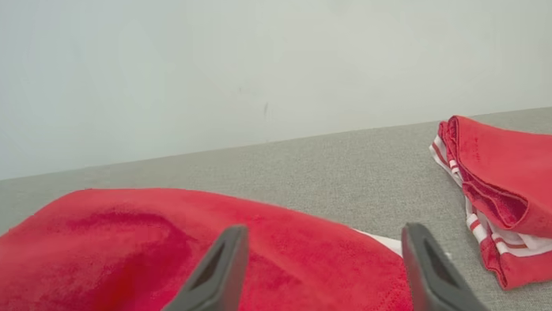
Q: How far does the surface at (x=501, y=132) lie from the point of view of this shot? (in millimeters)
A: 326
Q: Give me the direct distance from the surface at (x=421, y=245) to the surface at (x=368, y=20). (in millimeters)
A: 560
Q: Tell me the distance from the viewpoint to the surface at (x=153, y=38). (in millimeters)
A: 661
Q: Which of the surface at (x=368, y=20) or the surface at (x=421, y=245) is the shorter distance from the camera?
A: surface at (x=421, y=245)
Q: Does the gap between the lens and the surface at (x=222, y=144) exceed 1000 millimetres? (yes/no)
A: no
